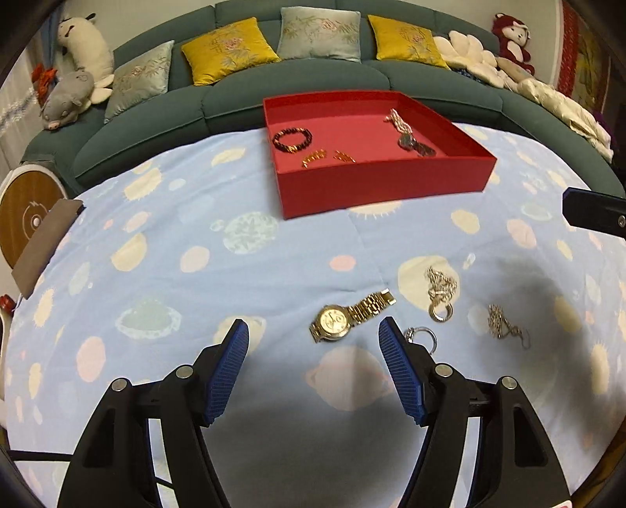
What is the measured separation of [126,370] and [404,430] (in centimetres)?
20.1

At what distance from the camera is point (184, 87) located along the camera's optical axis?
0.804 metres

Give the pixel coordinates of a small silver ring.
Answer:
(421, 336)

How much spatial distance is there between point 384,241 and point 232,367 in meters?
0.151

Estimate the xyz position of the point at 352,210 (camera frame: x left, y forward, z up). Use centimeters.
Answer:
(-3.5, 21.6, 4.7)

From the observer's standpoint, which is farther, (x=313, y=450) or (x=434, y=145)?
(x=434, y=145)

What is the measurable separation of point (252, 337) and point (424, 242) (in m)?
0.156

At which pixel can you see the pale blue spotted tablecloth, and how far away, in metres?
[196, 234], 0.211 metres

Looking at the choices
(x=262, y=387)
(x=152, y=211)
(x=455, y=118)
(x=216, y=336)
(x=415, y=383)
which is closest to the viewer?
(x=415, y=383)

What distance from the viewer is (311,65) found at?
0.751 metres

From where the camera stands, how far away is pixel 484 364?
0.127m

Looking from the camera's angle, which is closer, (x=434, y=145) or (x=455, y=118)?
(x=434, y=145)

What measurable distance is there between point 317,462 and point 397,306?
0.378ft

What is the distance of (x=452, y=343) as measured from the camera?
0.140 m

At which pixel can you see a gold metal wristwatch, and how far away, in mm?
(348, 316), 149 mm

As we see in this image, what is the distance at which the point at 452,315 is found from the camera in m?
0.152

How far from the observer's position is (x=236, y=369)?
3.88 inches

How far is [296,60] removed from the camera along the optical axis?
0.836 metres

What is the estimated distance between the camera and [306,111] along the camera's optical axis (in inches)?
13.33

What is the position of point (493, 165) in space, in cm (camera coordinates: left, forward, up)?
(-20.2, 20.1, 11.0)
